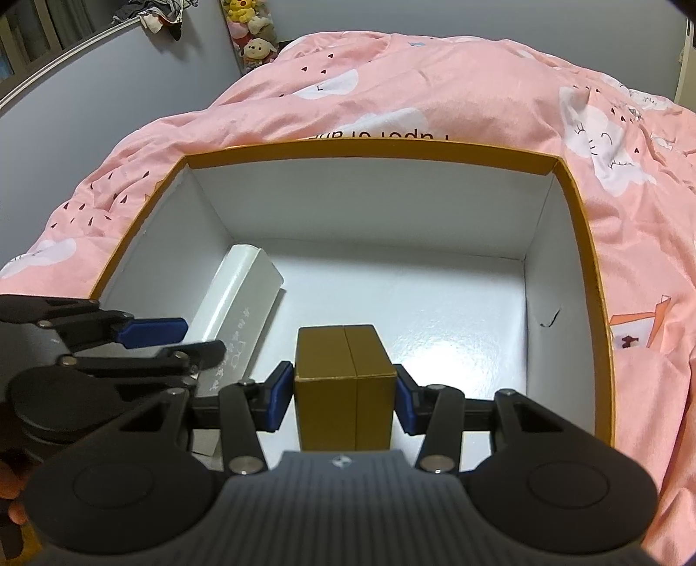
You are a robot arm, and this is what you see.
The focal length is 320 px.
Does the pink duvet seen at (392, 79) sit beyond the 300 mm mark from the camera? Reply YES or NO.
YES
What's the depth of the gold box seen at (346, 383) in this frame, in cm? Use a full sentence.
The camera sees the gold box seen at (346, 383) at a depth of 12.3 cm.
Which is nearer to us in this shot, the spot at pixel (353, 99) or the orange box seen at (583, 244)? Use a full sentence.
Checking the spot at pixel (353, 99) against the orange box seen at (583, 244), the one with less depth is the orange box seen at (583, 244).
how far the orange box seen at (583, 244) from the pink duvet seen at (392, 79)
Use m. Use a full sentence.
The real-world distance between the orange box seen at (583, 244) and the pink duvet seen at (392, 79) is approximately 0.370 m.
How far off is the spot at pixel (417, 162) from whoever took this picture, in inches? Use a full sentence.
From the lens, the spot at pixel (417, 162) is about 8.2 in away.
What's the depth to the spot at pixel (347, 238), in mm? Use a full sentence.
The z-distance from the camera to the spot at pixel (347, 238) is 295 mm.
